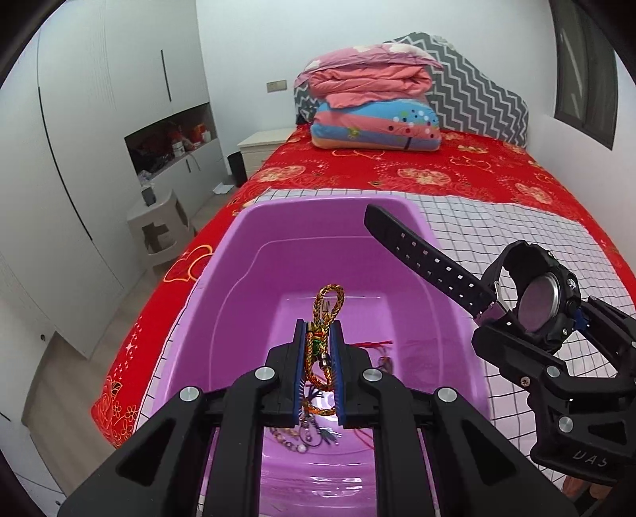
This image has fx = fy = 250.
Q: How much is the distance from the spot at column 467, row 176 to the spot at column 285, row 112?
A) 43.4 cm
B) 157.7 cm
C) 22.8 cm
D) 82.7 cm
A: B
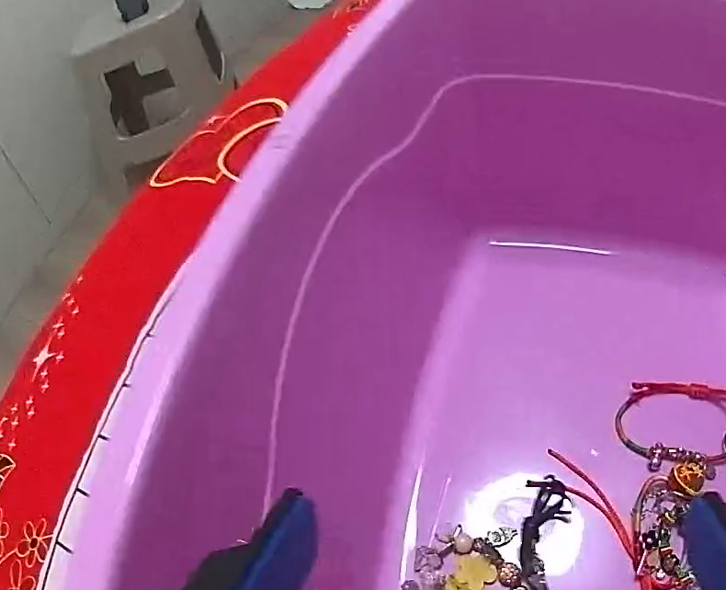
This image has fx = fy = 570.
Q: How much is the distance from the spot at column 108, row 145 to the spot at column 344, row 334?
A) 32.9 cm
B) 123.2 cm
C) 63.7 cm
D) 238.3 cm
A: B
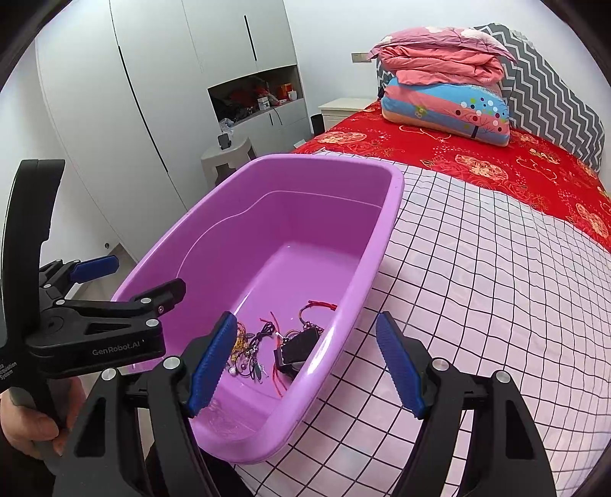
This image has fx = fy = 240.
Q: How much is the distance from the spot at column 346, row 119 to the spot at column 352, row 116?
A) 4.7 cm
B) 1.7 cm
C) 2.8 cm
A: A
